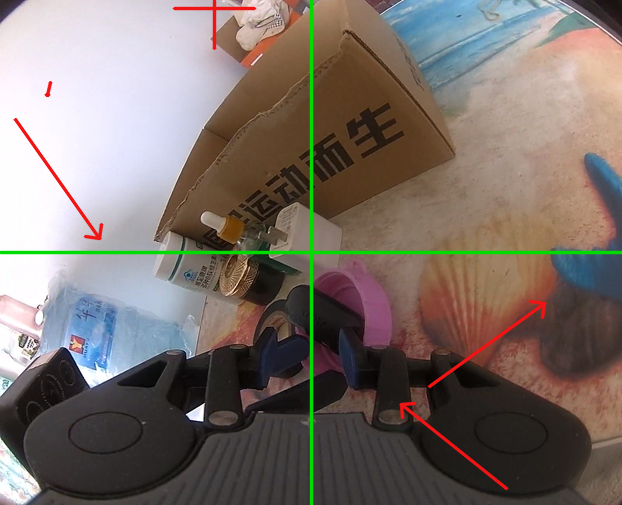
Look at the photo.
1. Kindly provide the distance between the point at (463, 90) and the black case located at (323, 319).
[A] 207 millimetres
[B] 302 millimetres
[A]
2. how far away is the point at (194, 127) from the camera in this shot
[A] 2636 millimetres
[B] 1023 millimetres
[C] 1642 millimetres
[B]
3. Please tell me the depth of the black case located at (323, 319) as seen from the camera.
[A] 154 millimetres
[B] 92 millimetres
[A]
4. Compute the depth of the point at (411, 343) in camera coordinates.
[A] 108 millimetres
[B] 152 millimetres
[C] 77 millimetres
[B]
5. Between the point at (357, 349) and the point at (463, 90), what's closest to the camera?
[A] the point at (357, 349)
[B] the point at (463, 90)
[A]
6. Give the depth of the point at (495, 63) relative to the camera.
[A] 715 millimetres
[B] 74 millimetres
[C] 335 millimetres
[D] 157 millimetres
[D]
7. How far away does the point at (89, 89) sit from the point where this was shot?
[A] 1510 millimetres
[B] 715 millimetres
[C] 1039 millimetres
[B]
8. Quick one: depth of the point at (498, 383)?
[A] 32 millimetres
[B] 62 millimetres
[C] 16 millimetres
[B]
